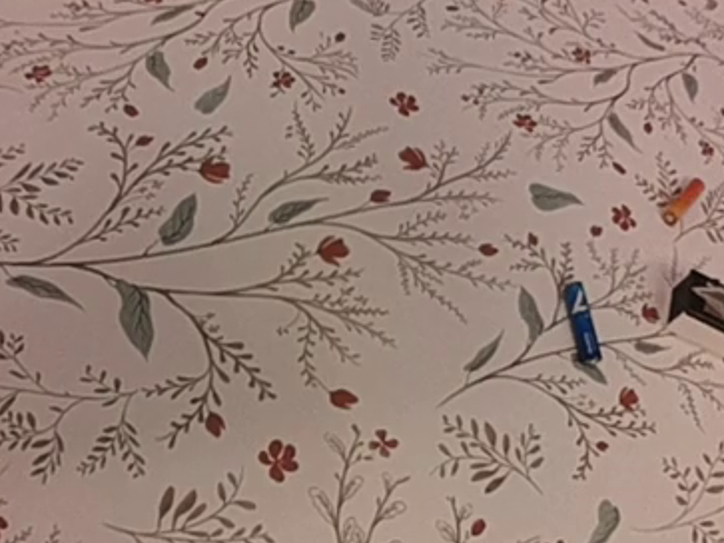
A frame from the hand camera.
Between the spot at pixel [373, 206] and the spot at pixel [26, 322], the nearer to the camera turns out to be the spot at pixel [26, 322].
Along the camera's viewing axis, the spot at pixel [172, 96] is 358 mm out.
Of the spot at pixel [202, 414] and the spot at pixel [80, 152], nearest the camera position is the spot at pixel [202, 414].
Measured from the camera, the spot at pixel [619, 86] is 428 mm away.
In the real scene, the spot at pixel [172, 96] and the spot at pixel [519, 326] are separated by 222 mm, point to point.
